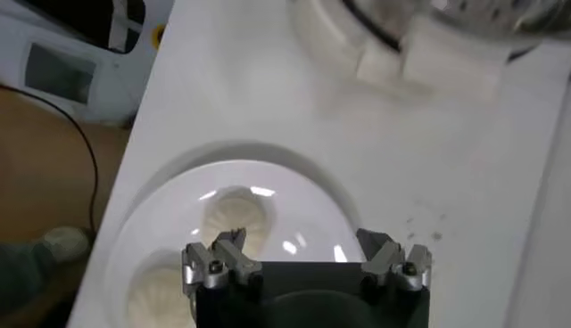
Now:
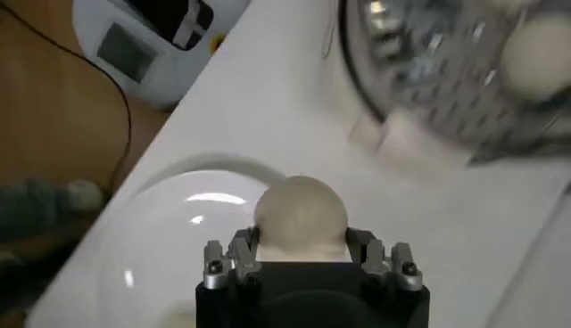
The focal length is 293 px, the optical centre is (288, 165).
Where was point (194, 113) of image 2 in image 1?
[164, 106]
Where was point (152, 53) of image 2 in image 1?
[89, 67]
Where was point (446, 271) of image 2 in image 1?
[482, 196]
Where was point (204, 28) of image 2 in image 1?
[140, 23]
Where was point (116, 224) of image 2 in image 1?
[114, 259]
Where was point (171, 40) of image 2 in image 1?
[106, 46]
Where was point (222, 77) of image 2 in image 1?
[183, 55]
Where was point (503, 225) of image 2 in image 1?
[524, 131]
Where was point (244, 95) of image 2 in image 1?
[216, 69]
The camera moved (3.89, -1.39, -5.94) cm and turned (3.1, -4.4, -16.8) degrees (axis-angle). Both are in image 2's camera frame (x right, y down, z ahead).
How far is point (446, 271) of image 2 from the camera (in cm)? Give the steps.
Same point in image 1: (482, 196)
Lens distortion: small
Without the rotation = (482, 196) rotated by (-3.1, 4.4, 16.8) degrees = (497, 276)
Parallax in x = 497 − 446 = 51 px
Pixels from centre = 497 − 288 = 209 px
Depth = (focal length × move right − pixels from centre × move ahead) / parallax = (293 × 3.89 − 209 × (-5.94)) / 51 = (1139.77 − (-1241.46)) / 51 = 2381.23 / 51 = 46.7 cm
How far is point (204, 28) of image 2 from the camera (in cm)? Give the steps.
Same point in image 1: (140, 23)
Lens distortion: small
Without the rotation = (140, 23) rotated by (-3.1, 4.4, 16.8) degrees = (212, 14)
Parallax in y = 14 − 28 = -14 px
Pixels from centre = 14 − 165 = -151 px
Depth = (focal length × move down − pixels from centre × move ahead) / parallax = (293 × (-1.39) − (-151) × (-5.94)) / (-14) = (-407.27 − 896.94) / (-14) = -1304.21 / (-14) = 93.2 cm
